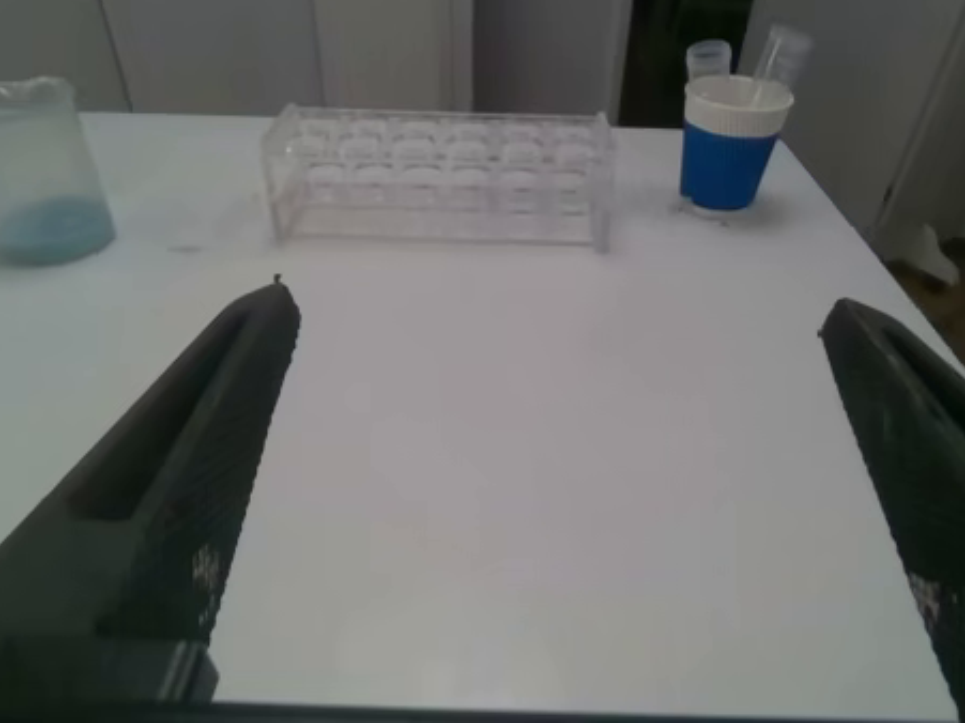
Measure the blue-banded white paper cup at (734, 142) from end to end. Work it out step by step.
True size ≈ 9.7 cm
Edges: (727, 211), (742, 77)
Size in pixels = √((742 - 727)² + (211 - 77)²) = 135 px
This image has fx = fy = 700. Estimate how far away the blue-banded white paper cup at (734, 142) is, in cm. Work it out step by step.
Depth = focal length × true size / size in pixels = 700 × 9.7 / 135 = 50.3 cm
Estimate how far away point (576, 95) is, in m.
1.26
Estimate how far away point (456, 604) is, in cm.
28.0
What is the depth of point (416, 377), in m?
0.39
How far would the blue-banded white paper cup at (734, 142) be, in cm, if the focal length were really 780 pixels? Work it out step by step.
Depth = focal length × true size / size in pixels = 780 × 9.7 / 135 = 56.0 cm
